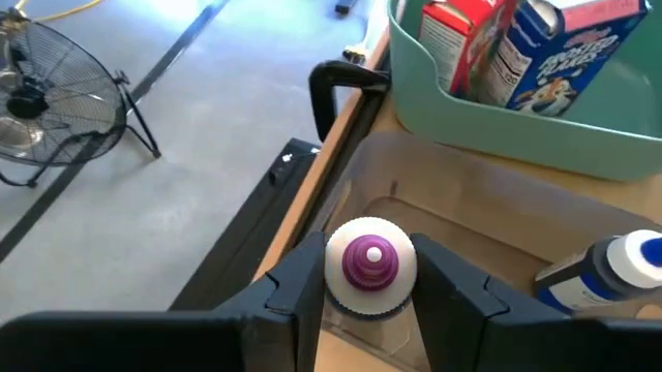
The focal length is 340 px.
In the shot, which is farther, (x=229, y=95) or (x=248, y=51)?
(x=248, y=51)

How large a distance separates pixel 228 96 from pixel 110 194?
2.106 feet

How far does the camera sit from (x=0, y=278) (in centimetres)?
117.8

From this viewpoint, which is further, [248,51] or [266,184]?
[248,51]

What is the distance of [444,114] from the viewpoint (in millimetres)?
280

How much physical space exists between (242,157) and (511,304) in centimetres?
137.9

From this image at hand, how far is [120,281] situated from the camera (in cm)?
114.7

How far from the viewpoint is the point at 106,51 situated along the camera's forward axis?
1744 mm

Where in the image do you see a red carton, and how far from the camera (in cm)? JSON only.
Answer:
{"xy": [464, 38], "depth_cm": 22.9}

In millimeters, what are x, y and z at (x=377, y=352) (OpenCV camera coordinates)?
(31, 117, 238)

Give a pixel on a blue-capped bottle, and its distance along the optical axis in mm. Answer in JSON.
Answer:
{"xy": [605, 271], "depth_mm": 172}

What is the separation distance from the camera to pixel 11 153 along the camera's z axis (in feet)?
4.001

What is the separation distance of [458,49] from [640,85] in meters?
0.239

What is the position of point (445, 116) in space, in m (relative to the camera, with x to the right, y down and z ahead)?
(0.094, -0.062, 0.282)

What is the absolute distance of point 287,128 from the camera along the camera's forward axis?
4.709 ft

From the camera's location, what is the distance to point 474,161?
308 mm

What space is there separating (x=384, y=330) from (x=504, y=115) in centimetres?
18.7

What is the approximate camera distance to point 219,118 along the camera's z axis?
147.8 cm

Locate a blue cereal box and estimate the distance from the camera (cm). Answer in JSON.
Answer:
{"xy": [564, 52], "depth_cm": 22.5}

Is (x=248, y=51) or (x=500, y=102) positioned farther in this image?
(x=248, y=51)
